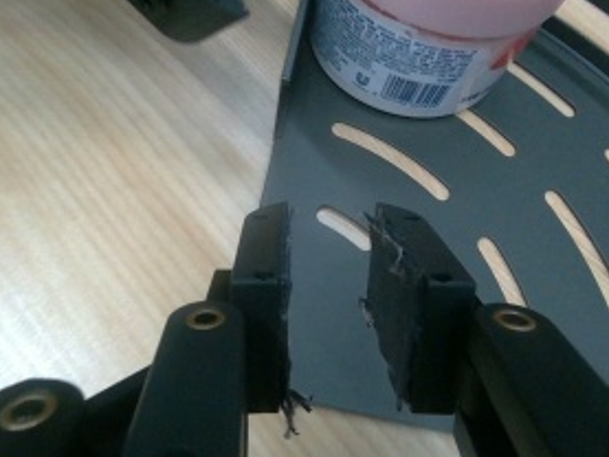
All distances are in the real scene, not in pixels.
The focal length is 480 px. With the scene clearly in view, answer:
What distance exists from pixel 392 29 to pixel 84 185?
0.423 ft

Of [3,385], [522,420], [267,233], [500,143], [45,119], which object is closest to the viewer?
[522,420]

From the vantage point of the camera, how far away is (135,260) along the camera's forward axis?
17.4cm

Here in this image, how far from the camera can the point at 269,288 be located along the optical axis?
0.076 m

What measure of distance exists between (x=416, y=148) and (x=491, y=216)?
0.136ft

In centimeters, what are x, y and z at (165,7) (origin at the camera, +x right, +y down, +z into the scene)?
(-3.6, -5.7, 12.2)

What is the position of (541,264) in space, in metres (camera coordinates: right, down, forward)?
(0.094, 0.014, 0.193)

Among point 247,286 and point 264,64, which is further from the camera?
point 264,64

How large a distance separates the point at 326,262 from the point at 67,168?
0.108 m

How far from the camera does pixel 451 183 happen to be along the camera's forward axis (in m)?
0.202

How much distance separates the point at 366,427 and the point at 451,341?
0.097m

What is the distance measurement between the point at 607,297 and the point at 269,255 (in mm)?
166

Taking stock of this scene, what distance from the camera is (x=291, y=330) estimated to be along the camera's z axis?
170 millimetres

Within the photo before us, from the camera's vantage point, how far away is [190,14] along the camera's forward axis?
0.123m

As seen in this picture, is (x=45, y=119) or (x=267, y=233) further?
(x=45, y=119)

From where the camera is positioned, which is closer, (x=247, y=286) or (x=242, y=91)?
(x=247, y=286)

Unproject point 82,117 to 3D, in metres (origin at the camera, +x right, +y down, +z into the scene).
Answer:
(-0.092, -0.046, 0.193)

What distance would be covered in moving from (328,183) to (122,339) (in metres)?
0.097

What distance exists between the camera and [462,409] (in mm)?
78

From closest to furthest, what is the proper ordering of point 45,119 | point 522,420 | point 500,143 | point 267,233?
point 522,420 → point 267,233 → point 45,119 → point 500,143

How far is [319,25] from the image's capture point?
19.8cm

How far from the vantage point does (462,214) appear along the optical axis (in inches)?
7.76

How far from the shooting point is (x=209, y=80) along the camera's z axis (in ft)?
0.682
